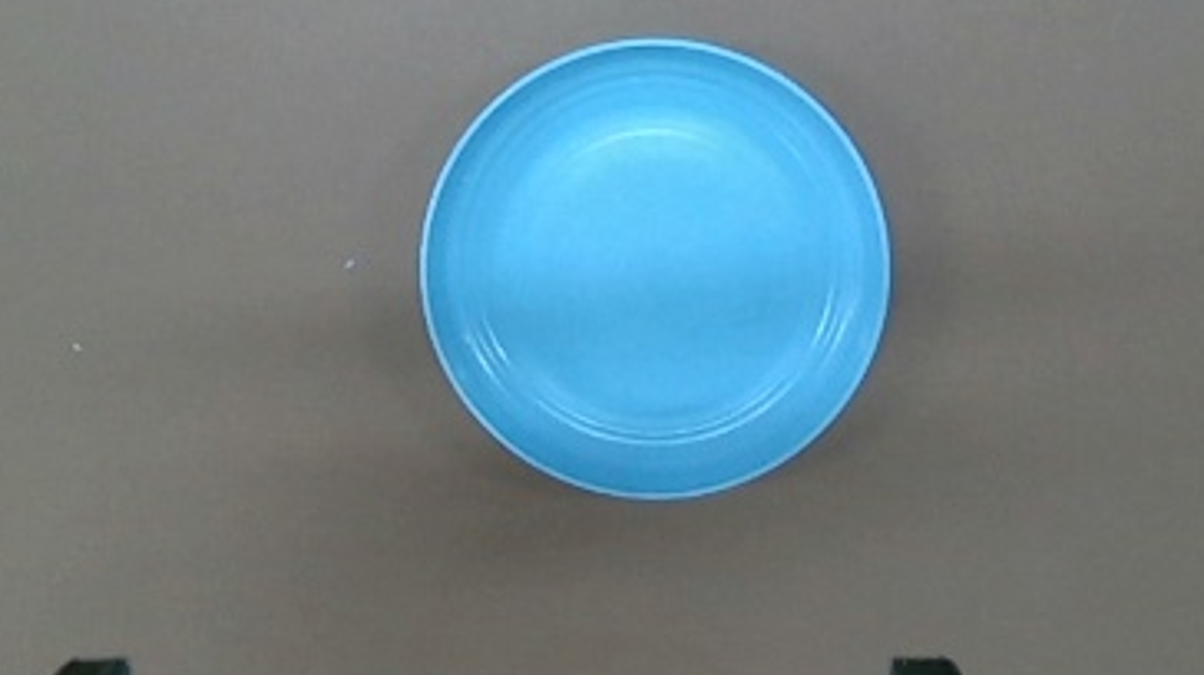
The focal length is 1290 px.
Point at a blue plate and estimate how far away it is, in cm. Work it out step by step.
Position in the image: (656, 229)
Edges: (425, 269), (888, 269)
Size in the image = 888 - 425 = 463 px
Actual size ≈ 19.5 cm
Distance = focal length · actual size / size in the image = 1290 · 19.5 / 463 = 54.3 cm
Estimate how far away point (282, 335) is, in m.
0.571
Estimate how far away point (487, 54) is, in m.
0.553
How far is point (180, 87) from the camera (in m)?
0.557
